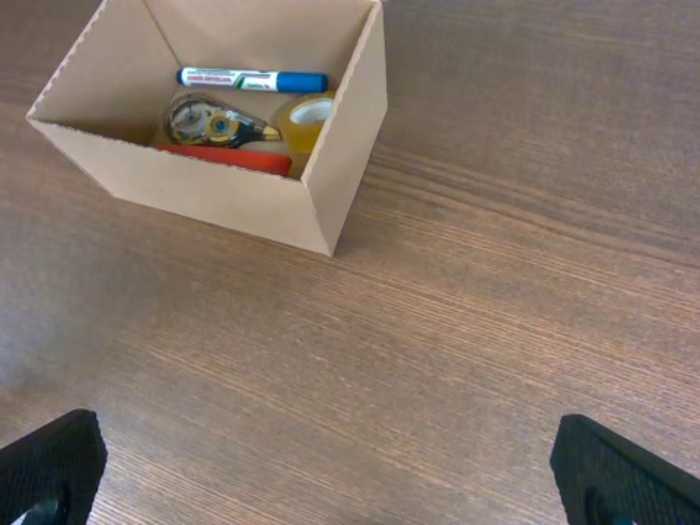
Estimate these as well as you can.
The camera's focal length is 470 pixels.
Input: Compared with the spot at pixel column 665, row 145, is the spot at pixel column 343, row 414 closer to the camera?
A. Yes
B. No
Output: A
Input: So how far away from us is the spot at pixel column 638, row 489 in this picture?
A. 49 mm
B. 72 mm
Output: B
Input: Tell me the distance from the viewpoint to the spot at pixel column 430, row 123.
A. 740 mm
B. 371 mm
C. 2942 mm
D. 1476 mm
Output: B
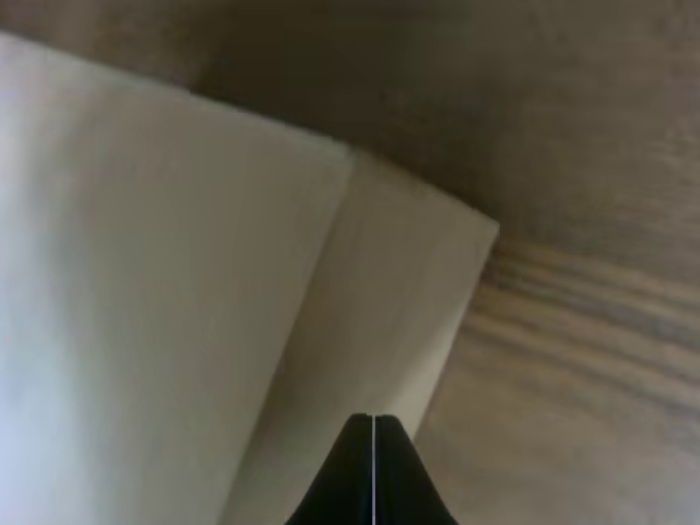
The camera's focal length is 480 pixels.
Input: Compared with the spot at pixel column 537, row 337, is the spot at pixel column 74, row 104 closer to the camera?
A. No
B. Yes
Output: B
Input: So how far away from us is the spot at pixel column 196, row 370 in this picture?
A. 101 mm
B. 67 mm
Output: A
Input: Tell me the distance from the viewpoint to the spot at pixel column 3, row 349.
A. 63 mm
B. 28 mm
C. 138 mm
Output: C
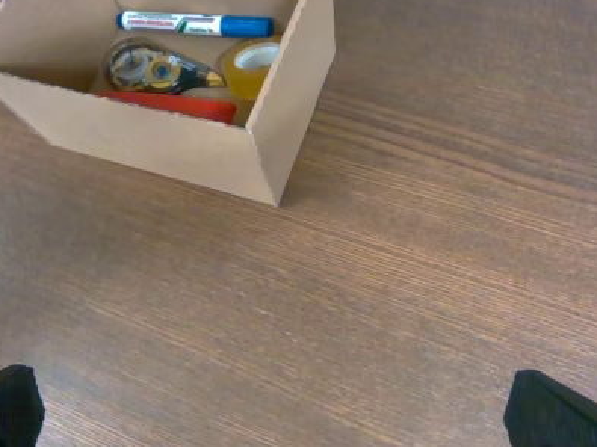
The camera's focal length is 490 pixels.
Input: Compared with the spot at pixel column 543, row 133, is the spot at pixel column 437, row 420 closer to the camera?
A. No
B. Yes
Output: B
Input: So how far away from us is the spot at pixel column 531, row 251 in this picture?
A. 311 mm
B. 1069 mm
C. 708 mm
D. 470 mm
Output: A
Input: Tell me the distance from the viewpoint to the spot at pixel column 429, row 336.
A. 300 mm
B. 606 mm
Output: A
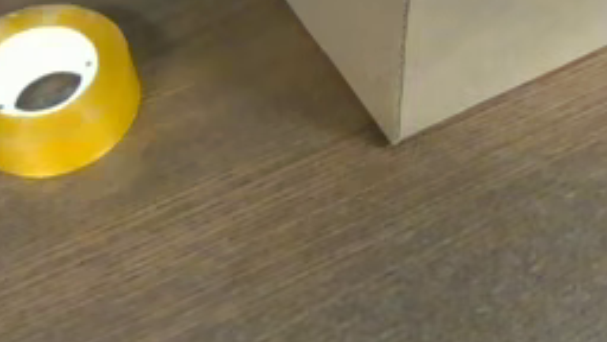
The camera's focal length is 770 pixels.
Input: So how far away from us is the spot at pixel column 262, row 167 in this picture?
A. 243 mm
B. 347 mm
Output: A
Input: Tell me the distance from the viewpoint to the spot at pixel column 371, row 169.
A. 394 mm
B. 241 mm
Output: B
